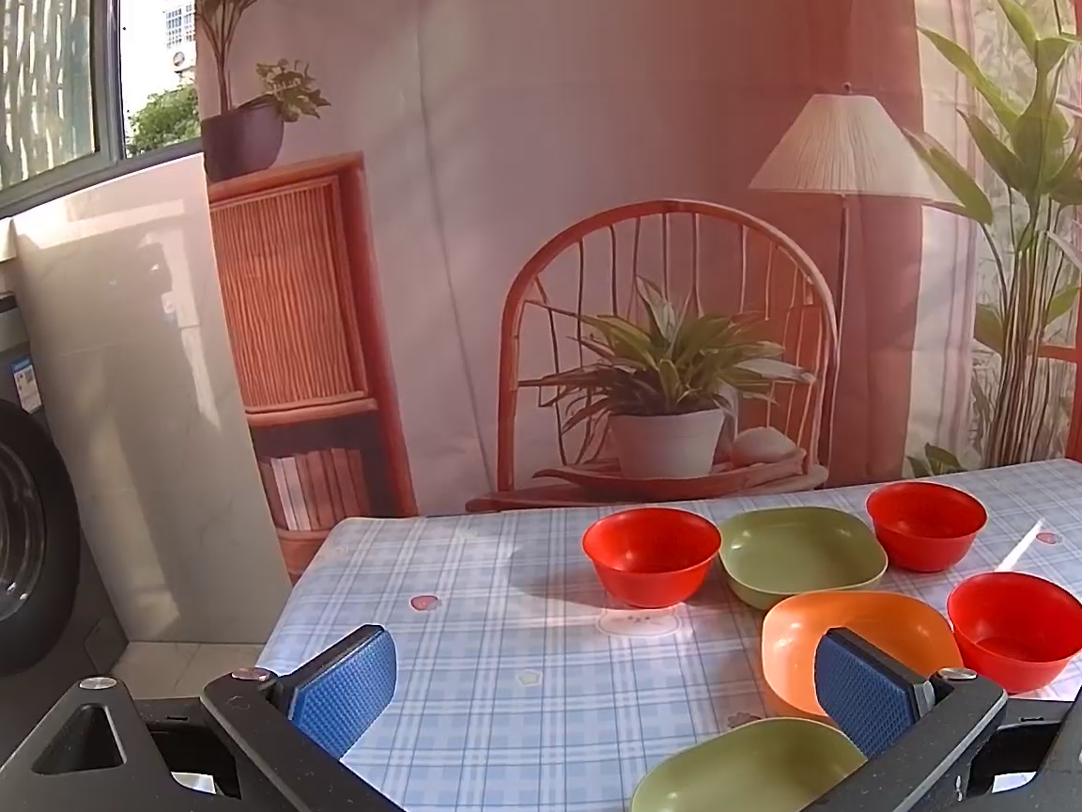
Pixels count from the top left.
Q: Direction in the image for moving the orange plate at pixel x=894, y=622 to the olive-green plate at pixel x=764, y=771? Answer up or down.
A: down
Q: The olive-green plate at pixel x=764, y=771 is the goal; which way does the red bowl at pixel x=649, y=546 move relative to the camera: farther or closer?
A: closer
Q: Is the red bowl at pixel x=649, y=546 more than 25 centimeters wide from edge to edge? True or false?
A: false
